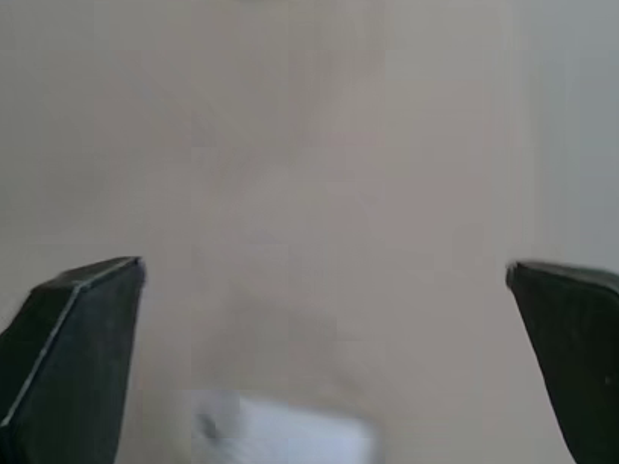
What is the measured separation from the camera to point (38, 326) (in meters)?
0.07

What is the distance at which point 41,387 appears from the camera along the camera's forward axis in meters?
0.06

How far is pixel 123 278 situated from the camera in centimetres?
9.4

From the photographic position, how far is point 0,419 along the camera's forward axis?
58 millimetres

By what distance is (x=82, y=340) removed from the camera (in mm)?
73

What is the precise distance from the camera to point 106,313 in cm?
8.4

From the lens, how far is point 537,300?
95 mm

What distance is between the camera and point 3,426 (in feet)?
0.19
